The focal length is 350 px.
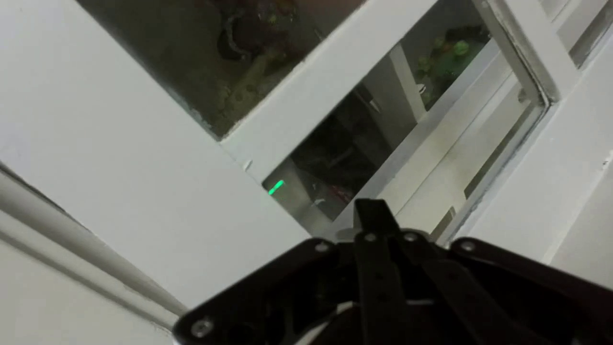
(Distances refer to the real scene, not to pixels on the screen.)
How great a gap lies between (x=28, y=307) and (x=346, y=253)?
7.43 inches

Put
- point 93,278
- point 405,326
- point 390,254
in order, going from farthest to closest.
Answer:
point 93,278
point 390,254
point 405,326

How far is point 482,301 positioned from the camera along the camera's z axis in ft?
0.283

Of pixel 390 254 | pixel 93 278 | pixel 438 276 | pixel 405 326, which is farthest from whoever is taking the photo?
pixel 93 278

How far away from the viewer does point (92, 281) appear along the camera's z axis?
0.701ft

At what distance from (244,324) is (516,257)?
8.7 cm

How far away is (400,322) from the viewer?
7.7 centimetres

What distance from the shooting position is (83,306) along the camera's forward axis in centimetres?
21.3

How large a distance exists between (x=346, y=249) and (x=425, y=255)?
0.091 feet

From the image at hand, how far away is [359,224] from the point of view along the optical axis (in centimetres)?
14.7

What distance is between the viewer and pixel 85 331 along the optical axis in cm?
21.8

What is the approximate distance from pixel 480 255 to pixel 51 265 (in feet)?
0.716

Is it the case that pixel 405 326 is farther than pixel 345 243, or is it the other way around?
pixel 345 243

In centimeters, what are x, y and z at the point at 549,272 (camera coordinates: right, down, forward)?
(7.1, 2.9, 10.4)

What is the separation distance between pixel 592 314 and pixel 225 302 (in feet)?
0.311

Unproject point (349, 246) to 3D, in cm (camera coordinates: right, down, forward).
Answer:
(1.5, 2.7, 13.0)

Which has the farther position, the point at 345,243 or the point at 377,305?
the point at 345,243

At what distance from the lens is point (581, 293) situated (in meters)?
0.095

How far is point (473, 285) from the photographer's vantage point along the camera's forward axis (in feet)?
0.305

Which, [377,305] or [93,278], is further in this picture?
[93,278]

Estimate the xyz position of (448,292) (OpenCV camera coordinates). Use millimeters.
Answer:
(36, 30, 90)

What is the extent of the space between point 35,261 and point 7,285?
1.7 cm

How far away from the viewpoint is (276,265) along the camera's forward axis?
0.359ft
